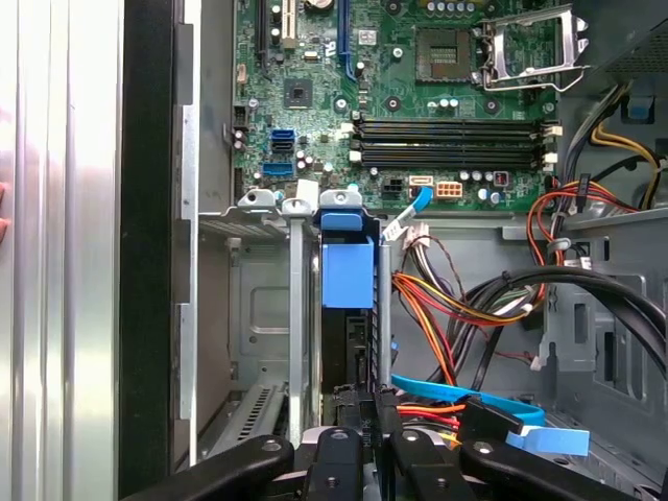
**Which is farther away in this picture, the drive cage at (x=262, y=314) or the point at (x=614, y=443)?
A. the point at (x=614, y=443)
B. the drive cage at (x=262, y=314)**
B

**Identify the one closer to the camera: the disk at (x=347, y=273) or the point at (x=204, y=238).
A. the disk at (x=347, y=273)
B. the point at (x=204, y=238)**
A

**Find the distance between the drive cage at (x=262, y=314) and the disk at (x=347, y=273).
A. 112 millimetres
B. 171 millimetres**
B

